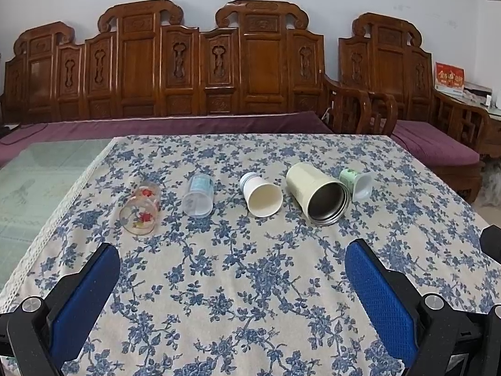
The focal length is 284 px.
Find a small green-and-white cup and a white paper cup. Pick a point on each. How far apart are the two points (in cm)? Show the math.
Small green-and-white cup: pixel (357, 182), depth ≈ 56.9 cm
White paper cup: pixel (261, 195), depth ≈ 52.5 cm
Gap in the image plane ≈ 21.7 cm
Depth gap = 56.9 - 52.5 = 4.4 cm
Distance = √(gap in the image plane² + depth gap²) = √(21.7² + 4.4²) = 22.1 cm
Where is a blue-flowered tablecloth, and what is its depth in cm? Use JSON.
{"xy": [234, 289], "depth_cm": 38.0}
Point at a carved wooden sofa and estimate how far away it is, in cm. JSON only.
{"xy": [187, 72], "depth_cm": 150.2}
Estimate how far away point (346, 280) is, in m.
0.384
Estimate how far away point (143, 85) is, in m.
1.508
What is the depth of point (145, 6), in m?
1.387
